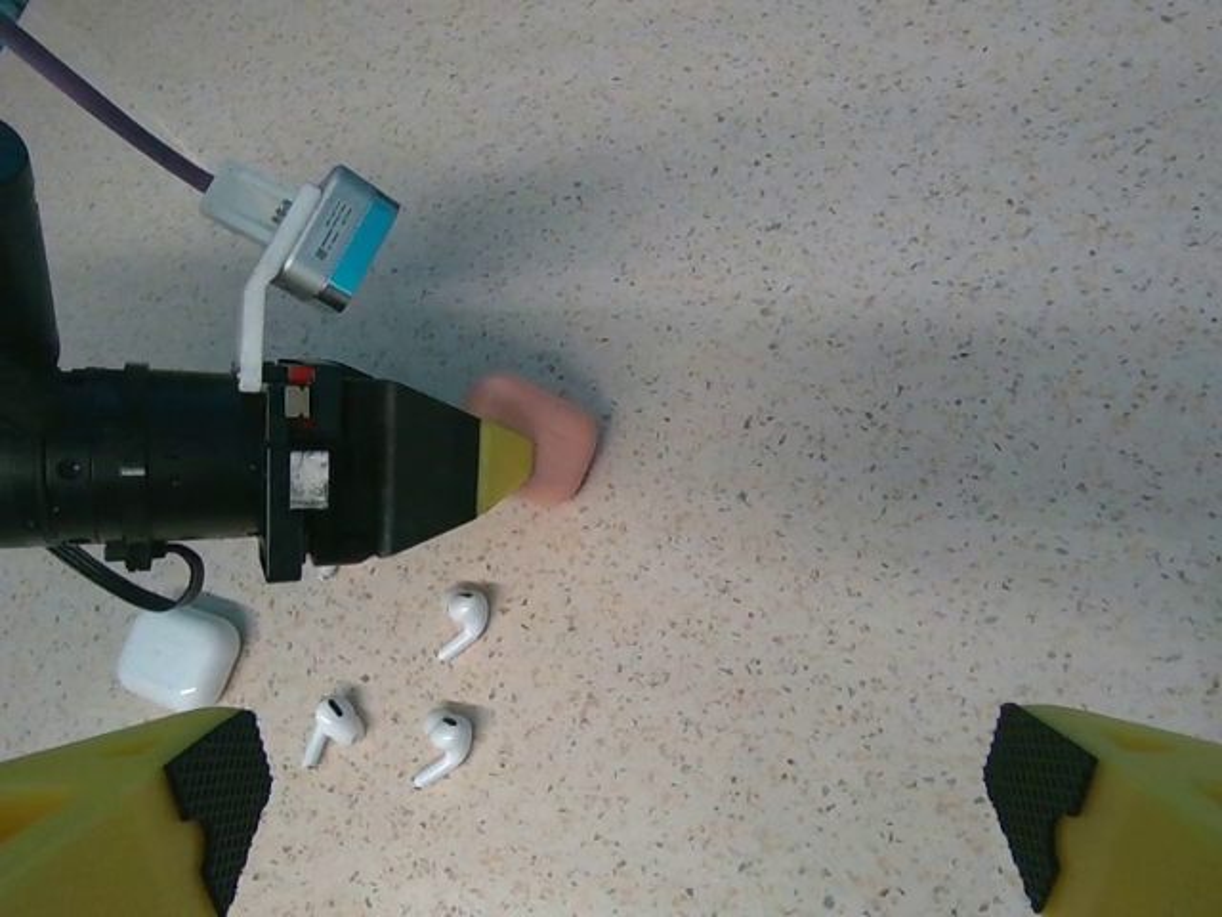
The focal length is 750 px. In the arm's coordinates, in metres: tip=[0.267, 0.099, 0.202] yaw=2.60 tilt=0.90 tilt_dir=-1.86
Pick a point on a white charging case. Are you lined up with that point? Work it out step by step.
White charging case: pixel (180, 654)
Going straight down, the gripper lands at: (789, 766)
Offset right in the picture ≈ -0.266 m
Offset up in the picture ≈ 0.050 m
Picture right, in the arm's axes = (cos(yaw), sin(yaw)) = (cos(2.60), sin(2.60)) = (-0.857, 0.516)
Picture up, in the arm's axes = (-sin(yaw), cos(yaw)) = (-0.516, -0.857)
Move = offset right × picture right + offset up × picture up = -0.266 × (-0.857, 0.516) + 0.050 × (-0.516, -0.857) = (0.202, -0.180) m
Goal = tip + move = (0.267, 0.099) + (0.202, -0.180) = (0.469, -0.081) m
Distance to move = √(0.202² + (-0.180)²) = 0.271 m
Lined up (within 0.02 m)? 0.271 ≥ 0.02, so no
